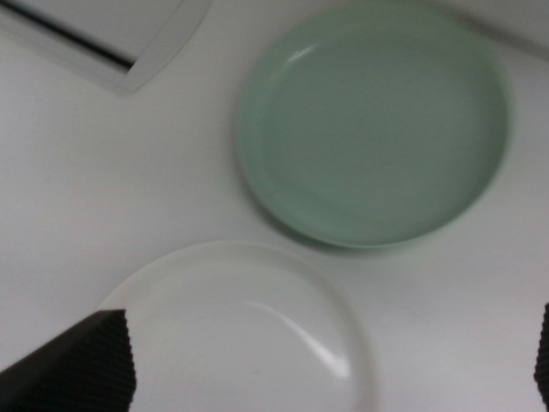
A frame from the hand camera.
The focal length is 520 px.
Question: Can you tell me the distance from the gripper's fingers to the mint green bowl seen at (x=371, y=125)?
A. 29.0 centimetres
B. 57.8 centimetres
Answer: A

